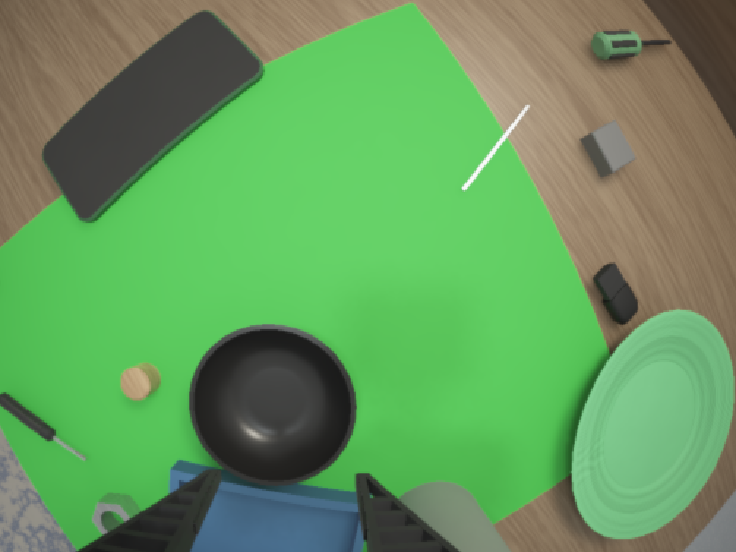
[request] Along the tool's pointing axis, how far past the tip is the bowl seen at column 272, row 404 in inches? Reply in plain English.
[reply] Around 5.0 inches forward.
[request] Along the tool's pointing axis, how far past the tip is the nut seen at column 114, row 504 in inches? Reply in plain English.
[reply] Around 4.4 inches forward.
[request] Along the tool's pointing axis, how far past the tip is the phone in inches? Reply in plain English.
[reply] Around 5.3 inches forward.
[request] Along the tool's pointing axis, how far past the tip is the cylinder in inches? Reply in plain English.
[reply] Around 4.4 inches forward.
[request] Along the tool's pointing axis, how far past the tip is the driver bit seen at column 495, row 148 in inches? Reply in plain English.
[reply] Around 5.3 inches forward.
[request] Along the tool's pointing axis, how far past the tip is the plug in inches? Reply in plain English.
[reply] Around 4.7 inches forward.
